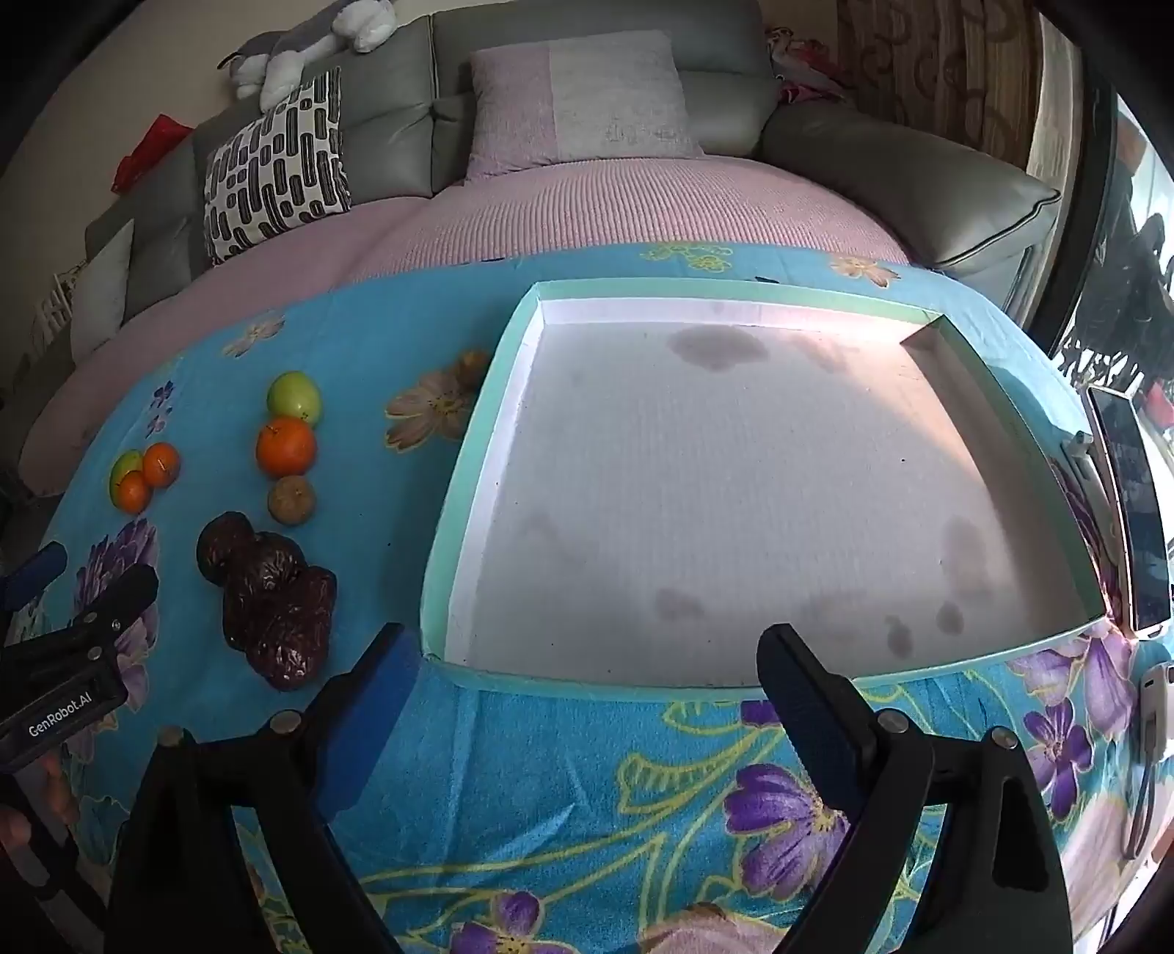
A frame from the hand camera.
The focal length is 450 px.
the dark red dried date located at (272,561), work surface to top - 0.042 m
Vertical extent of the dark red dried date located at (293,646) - 0.032 m
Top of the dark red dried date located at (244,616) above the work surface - 0.041 m
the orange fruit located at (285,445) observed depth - 0.229 m
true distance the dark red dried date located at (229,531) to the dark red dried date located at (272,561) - 0.038 m
